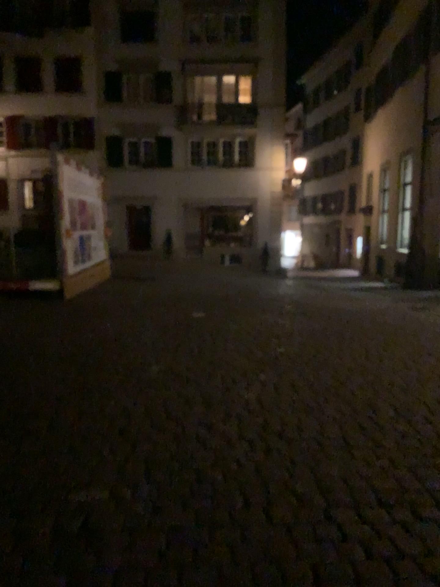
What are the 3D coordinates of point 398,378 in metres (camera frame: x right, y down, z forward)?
(1.63, 0.83, 4.48)

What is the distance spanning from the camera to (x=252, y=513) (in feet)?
7.79

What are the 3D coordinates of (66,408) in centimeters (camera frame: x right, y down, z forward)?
(-111, 88, 361)

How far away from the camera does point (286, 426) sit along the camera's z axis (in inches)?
134

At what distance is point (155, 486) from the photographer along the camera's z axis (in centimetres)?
262

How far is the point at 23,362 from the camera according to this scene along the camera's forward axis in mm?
4617

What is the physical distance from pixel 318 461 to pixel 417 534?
75 cm

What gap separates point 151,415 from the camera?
3549 millimetres

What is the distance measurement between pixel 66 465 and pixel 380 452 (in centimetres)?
188

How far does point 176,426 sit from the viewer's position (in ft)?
11.0

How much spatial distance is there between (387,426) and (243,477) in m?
1.26

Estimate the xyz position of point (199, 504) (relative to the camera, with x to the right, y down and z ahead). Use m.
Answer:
(-0.10, 1.08, 2.45)

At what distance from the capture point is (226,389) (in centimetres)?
414

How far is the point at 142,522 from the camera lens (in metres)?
2.28

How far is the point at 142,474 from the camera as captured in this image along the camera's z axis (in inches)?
107
